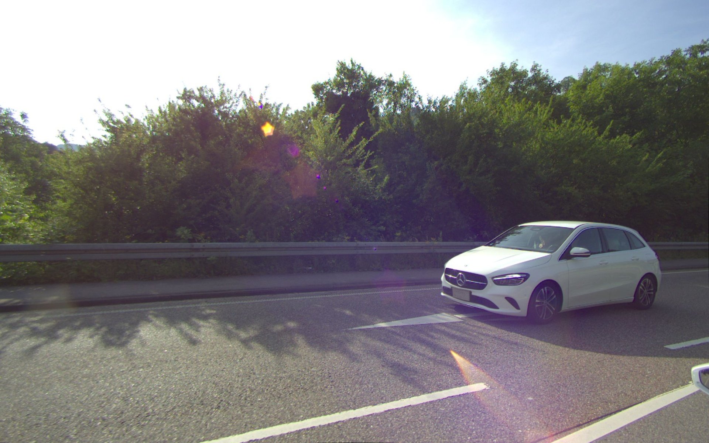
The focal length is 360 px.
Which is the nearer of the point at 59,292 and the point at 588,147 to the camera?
the point at 59,292

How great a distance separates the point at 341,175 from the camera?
12989 mm

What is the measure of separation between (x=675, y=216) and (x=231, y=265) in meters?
22.8

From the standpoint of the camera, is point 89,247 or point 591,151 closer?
point 89,247

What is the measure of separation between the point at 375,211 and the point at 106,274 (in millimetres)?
7902

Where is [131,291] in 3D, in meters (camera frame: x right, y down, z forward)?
(-3.88, 1.11, 6.24)

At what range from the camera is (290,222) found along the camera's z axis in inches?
409

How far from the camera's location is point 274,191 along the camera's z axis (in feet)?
31.5

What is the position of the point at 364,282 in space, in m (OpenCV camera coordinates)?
(0.16, 1.22, 7.85)

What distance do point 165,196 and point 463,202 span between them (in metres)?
10.1

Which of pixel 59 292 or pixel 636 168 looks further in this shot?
pixel 636 168

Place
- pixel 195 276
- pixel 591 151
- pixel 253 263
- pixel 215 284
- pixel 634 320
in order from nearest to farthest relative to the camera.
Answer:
pixel 634 320 → pixel 215 284 → pixel 195 276 → pixel 253 263 → pixel 591 151

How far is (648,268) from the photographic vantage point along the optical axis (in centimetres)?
677

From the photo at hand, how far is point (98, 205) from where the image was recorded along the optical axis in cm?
812

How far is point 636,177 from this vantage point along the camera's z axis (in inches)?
640

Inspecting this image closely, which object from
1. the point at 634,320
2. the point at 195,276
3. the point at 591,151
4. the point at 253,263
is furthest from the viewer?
the point at 591,151

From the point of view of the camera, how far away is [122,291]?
247 inches

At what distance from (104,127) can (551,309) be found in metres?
12.2

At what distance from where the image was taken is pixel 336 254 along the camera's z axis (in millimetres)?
9828

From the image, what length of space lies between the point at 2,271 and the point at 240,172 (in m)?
5.67

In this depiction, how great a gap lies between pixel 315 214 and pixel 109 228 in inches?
200

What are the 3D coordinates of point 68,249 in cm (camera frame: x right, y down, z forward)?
(-553, 45, 695)

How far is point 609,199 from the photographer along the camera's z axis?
50.9ft
